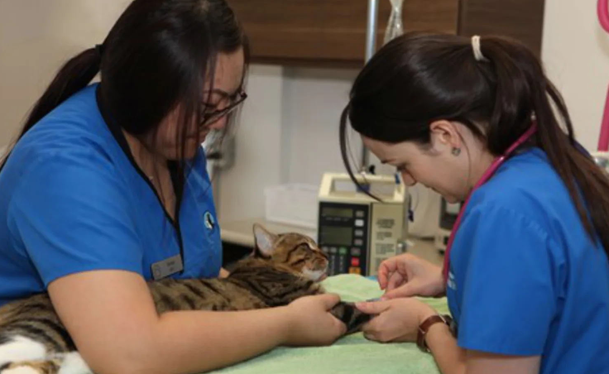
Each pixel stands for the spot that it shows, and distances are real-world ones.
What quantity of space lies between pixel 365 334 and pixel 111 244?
20.7 inches

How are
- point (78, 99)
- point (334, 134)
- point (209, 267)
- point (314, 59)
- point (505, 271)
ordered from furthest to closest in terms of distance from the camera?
point (334, 134) > point (314, 59) > point (209, 267) > point (78, 99) > point (505, 271)

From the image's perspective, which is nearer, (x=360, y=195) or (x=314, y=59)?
(x=360, y=195)

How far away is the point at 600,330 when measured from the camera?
102 cm

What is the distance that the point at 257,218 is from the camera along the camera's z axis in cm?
305

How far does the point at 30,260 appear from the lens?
44.0 inches

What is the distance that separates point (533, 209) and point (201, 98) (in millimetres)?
503

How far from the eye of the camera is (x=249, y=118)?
3.07 m

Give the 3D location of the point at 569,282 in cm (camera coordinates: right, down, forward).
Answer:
(36, 13, 98)

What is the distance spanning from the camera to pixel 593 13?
218 centimetres

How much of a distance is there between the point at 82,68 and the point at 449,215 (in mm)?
1494

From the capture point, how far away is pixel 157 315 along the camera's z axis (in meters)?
1.04

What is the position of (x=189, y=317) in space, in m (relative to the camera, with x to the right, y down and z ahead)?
(-0.17, 0.19, 1.06)

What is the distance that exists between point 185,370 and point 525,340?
0.47 m

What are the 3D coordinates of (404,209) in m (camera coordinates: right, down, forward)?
(0.28, 0.06, 2.02)

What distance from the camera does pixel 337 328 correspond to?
49.7 inches

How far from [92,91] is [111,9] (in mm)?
1953

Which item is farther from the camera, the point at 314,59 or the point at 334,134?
the point at 334,134

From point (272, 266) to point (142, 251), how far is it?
52 centimetres

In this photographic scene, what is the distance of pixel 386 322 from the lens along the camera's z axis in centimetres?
129

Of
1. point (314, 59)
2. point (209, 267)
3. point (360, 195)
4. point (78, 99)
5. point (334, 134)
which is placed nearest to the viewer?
point (78, 99)

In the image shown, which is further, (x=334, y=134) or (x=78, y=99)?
(x=334, y=134)

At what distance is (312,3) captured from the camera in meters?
2.42
